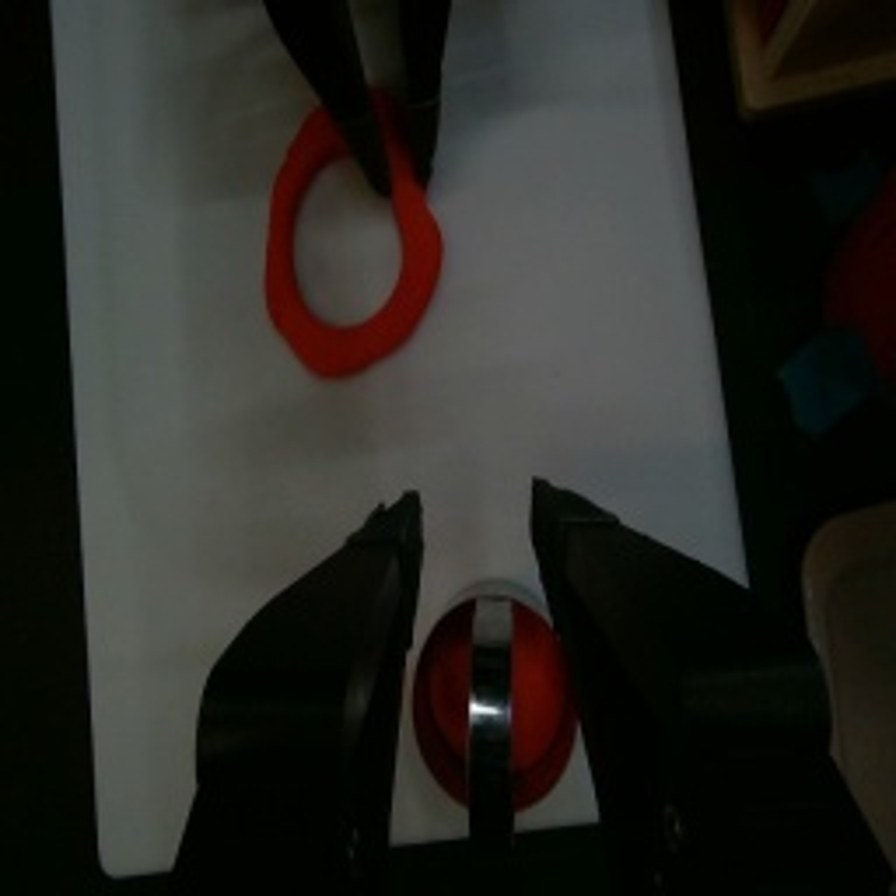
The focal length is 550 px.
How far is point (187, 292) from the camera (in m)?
0.219
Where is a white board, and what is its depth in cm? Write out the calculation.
Position in the image: (568, 334)
Opposite edges: (80, 438), (719, 403)
Apparent size = √((719 − 80)² + (438 − 403)²) = 640 px
Actual size ≈ 24.7 cm
Distance = focal length × actual size / apparent size = 550 × 24.7 / 640 = 21.2 cm
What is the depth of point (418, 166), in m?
0.200
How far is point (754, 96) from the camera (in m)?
0.183
